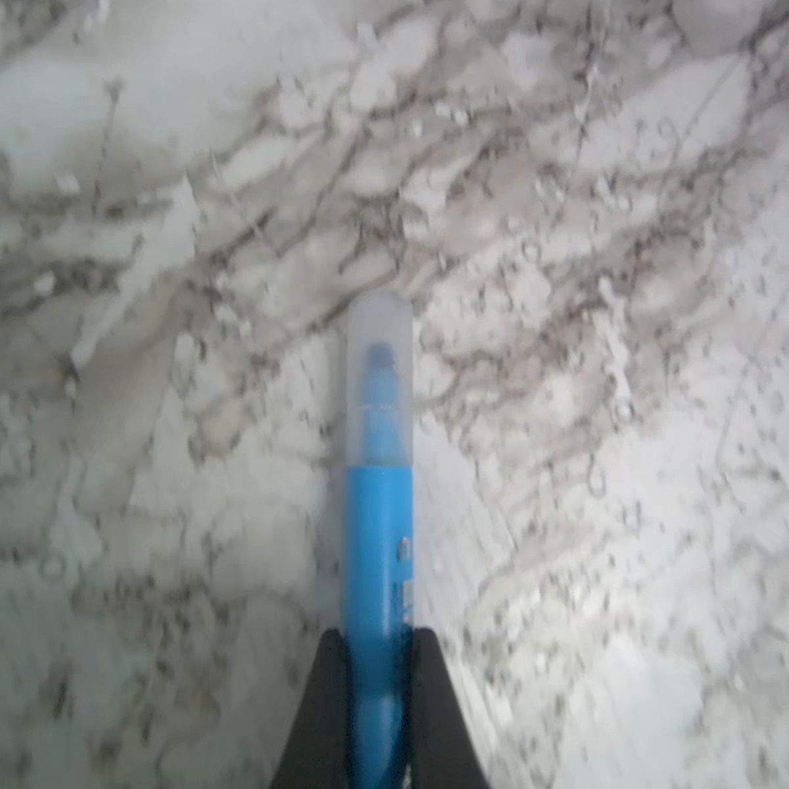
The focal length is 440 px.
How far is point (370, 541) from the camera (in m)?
0.088
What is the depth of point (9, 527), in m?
0.090
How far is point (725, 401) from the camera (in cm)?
11.9
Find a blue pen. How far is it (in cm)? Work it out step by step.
Position in the image: (386, 507)
Opposite edges: (346, 540), (412, 540)
Span in the image = 412 − 346 = 66 px
Physical span ≈ 1.4 cm
Depth = focal length × physical span / span in the image = 440 × 1.4 / 66 = 9.3 cm
